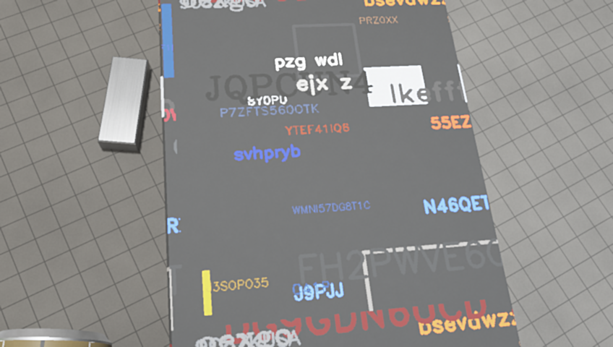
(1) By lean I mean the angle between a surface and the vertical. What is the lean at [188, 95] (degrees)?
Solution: 90
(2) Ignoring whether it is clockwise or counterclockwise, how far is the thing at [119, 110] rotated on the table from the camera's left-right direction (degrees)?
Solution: 88
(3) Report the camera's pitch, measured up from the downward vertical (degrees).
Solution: 21
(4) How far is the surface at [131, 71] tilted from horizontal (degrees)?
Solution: 0
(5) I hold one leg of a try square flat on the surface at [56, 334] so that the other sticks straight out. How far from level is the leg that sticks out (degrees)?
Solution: 44
